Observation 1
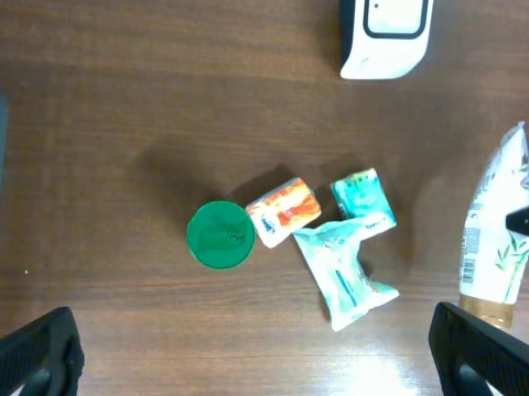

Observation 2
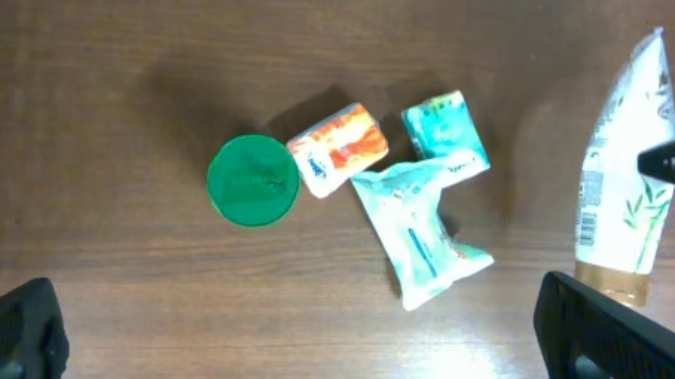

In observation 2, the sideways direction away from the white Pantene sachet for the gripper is left.
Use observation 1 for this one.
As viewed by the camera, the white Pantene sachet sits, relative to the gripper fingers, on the right.
